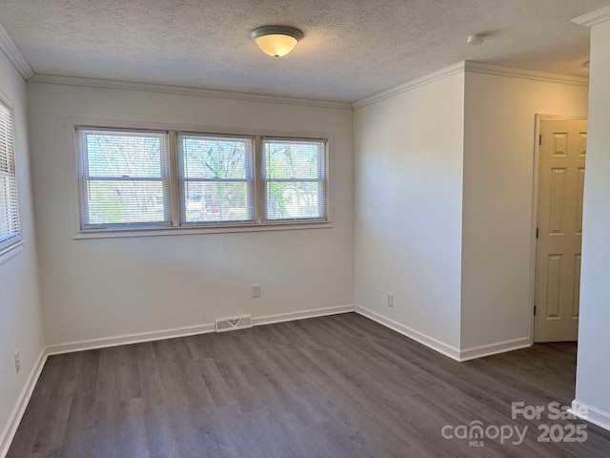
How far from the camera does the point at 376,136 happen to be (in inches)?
170

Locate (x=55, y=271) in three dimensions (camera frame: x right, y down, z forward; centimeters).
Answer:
(-221, 38, 361)

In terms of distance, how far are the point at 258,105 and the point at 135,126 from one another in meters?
1.24

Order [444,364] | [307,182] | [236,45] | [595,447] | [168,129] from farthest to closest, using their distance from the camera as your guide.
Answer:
[307,182], [168,129], [444,364], [236,45], [595,447]

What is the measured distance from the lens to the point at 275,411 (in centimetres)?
262

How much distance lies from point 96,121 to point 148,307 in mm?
1783

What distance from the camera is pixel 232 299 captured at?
169 inches

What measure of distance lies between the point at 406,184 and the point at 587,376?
6.89 feet

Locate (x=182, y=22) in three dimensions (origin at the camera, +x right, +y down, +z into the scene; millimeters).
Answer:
(-725, -1221, 2406)

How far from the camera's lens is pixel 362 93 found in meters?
4.20

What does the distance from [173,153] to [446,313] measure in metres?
2.92

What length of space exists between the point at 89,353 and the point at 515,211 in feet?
12.9

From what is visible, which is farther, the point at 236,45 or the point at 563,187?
the point at 563,187

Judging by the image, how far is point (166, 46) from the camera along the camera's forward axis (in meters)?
2.79

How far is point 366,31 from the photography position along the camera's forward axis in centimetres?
259

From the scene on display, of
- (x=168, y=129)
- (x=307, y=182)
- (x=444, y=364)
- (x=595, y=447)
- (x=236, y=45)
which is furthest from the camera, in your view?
(x=307, y=182)

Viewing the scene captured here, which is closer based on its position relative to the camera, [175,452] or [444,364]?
[175,452]

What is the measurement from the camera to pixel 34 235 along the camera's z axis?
3.44m

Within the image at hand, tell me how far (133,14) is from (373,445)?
276cm

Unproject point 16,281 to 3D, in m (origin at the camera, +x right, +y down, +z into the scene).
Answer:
(-1.93, 0.35, 2.72)

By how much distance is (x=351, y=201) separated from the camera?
479 centimetres

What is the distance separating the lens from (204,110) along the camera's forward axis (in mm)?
4035

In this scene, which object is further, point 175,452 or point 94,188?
point 94,188
